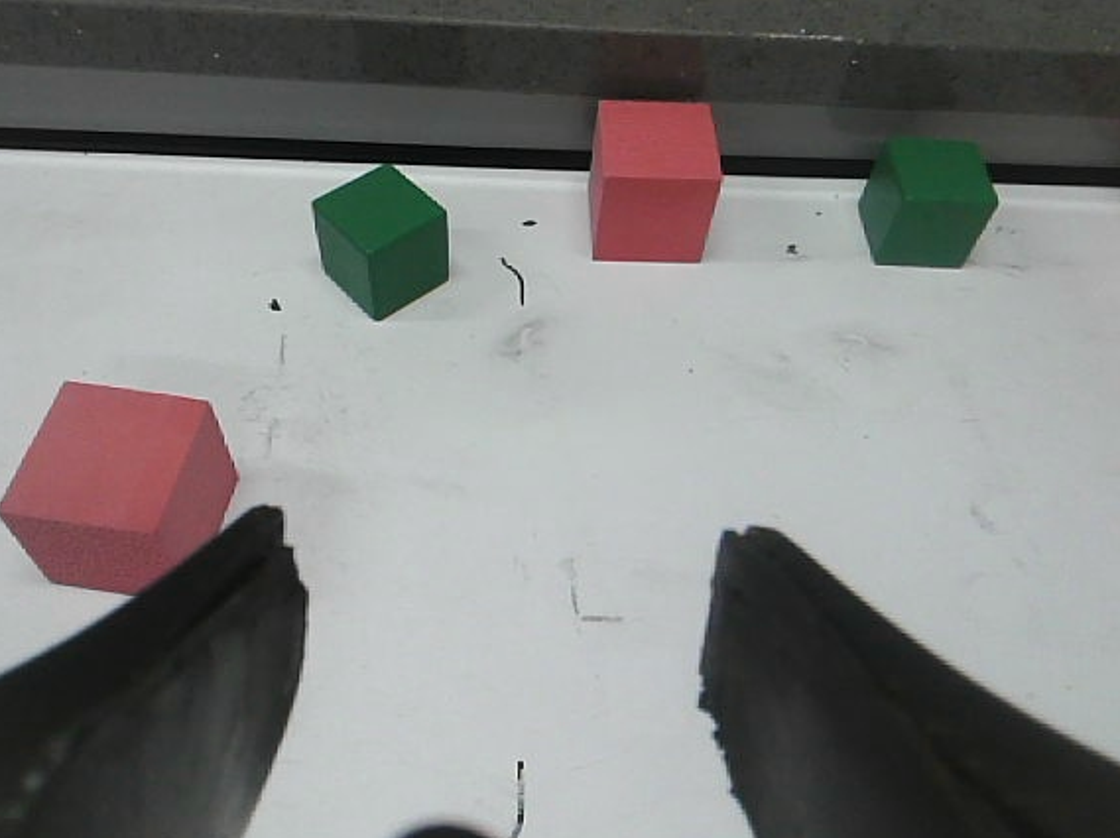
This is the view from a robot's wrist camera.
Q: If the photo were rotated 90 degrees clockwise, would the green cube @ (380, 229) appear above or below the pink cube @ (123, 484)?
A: below
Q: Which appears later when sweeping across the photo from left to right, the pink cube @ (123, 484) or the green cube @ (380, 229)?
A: the green cube
